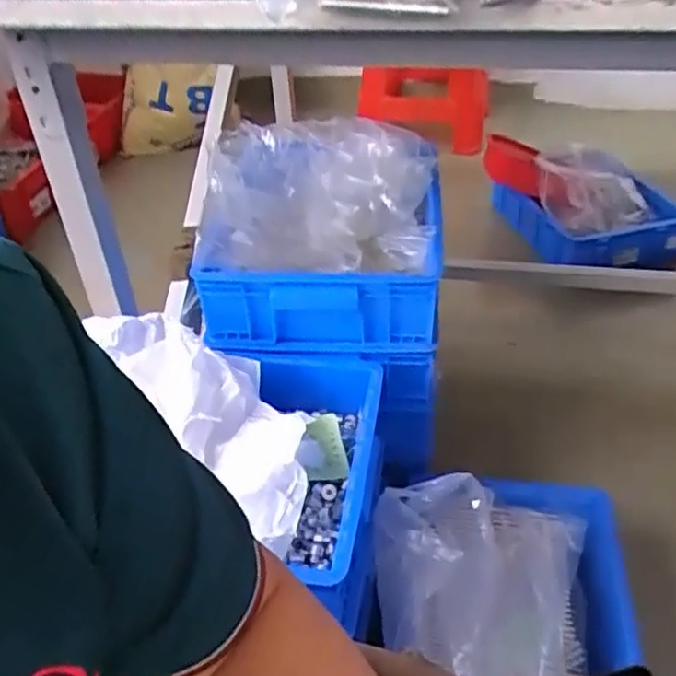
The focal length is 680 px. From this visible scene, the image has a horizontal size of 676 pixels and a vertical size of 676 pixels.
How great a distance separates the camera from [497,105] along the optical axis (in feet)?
6.901

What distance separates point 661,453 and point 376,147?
823 mm

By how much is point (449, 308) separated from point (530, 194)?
1.101ft

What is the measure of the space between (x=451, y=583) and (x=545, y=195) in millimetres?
923

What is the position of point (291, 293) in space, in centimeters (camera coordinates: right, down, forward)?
(-5.4, -5.2, 78.4)

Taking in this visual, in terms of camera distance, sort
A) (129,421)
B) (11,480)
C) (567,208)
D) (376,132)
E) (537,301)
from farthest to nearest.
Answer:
1. (567,208)
2. (537,301)
3. (376,132)
4. (129,421)
5. (11,480)

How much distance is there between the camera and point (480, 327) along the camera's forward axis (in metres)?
1.278

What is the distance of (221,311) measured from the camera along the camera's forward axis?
812mm

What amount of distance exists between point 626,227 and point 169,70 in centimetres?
111.5

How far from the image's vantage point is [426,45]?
0.521 metres

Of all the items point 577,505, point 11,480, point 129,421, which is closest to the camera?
point 11,480

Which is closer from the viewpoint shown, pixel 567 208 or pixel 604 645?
pixel 604 645

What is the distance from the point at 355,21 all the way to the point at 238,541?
0.319 metres

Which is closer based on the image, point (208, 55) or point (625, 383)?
point (208, 55)

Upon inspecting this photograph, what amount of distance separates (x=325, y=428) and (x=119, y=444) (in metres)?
0.520

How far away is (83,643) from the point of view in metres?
0.253

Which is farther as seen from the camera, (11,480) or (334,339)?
(334,339)

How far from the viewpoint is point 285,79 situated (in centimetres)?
129.0

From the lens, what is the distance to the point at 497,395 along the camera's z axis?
4.344ft

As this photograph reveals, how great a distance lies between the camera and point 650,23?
0.412 m

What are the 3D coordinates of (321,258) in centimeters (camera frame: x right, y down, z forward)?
(-2.0, -10.0, 85.1)

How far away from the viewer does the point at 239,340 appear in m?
0.833

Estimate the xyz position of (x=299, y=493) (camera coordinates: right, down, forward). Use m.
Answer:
(-0.037, 0.149, 0.649)
